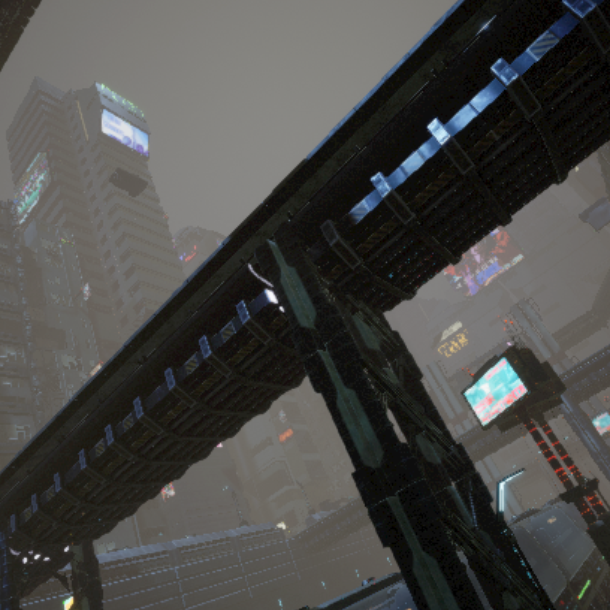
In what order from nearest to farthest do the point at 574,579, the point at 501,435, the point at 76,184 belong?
the point at 574,579 < the point at 501,435 < the point at 76,184

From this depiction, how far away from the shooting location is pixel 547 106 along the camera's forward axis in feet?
26.4

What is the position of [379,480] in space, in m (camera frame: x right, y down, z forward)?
(1.24, 2.93, 7.66)

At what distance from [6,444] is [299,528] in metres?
46.1

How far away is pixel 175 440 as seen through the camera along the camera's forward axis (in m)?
12.3

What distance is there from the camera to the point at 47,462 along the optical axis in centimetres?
1396

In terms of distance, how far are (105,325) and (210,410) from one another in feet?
188

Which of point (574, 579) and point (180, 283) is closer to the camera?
point (574, 579)

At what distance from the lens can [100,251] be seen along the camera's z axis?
72726mm

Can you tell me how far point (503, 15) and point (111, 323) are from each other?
6426cm

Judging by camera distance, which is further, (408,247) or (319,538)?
(319,538)

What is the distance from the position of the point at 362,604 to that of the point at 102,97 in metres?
84.1

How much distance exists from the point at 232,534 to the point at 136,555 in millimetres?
9116

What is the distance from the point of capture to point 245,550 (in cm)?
3812

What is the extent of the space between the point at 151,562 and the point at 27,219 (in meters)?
65.8

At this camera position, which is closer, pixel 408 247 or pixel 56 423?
pixel 408 247

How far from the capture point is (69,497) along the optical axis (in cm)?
1354

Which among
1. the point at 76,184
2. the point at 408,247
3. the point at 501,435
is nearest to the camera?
the point at 408,247

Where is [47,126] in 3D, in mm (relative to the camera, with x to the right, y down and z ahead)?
(-41613, -28631, 84607)

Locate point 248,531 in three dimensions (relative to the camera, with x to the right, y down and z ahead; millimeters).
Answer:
(-4810, 19762, 40497)

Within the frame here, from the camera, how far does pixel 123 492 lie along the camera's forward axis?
13.9 m

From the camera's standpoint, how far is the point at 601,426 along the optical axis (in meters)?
36.9

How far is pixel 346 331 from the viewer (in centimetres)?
891
